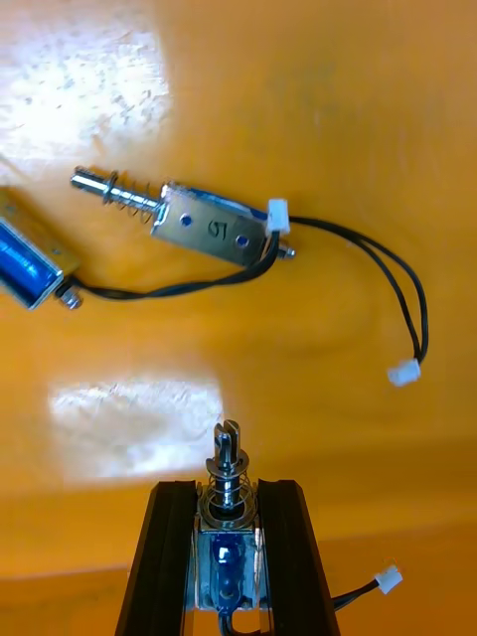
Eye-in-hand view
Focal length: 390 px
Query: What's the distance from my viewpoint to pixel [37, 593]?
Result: Somewhere near 175 millimetres.
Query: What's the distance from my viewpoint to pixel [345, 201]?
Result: Somewhere near 115 millimetres.
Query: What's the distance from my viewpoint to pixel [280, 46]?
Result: Somewhere near 98 millimetres.
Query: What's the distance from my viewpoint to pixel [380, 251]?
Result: Somewhere near 122 millimetres.
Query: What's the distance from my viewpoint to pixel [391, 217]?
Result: Somewhere near 117 millimetres.
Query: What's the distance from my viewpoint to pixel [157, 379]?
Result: Somewhere near 138 millimetres.
